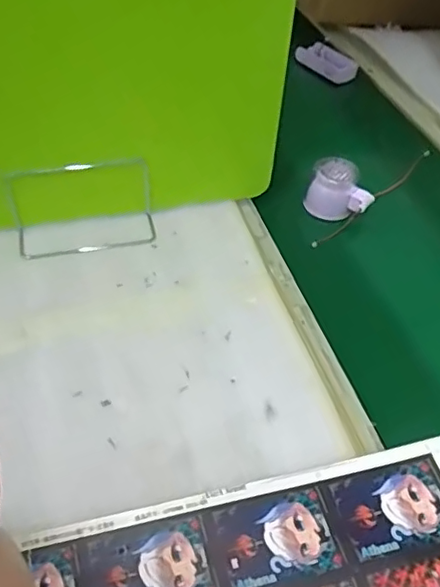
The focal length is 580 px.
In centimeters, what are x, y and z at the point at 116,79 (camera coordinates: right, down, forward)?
(-10.2, -20.9, 56.3)

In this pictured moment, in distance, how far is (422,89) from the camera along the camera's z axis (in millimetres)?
962

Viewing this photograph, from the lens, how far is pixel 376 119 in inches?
38.58

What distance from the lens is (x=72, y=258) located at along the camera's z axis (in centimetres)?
61.4

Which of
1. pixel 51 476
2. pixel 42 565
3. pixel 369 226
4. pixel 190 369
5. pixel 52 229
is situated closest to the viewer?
pixel 42 565

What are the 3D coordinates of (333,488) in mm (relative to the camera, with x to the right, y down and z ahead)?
(86, 149, 441)

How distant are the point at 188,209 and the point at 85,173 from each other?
0.13m

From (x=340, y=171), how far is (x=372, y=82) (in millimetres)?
375

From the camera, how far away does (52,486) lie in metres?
0.44

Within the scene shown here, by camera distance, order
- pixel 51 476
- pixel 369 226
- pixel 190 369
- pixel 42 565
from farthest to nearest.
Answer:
1. pixel 369 226
2. pixel 190 369
3. pixel 51 476
4. pixel 42 565

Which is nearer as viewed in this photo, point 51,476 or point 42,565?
point 42,565

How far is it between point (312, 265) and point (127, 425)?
65.9cm

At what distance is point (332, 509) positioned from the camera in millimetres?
430

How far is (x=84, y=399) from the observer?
0.49 metres

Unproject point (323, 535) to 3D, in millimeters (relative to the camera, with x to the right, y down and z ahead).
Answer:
(74, 175, 417)

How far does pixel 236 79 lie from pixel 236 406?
36.8cm

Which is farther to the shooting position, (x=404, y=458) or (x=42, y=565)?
(x=404, y=458)

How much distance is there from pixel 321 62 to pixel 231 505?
0.82m

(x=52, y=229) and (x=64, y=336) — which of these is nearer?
(x=64, y=336)

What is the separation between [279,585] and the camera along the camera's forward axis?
1.293 ft

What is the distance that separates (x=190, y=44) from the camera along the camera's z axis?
0.56 m

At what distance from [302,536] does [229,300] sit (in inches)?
9.31

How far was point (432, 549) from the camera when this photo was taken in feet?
1.37
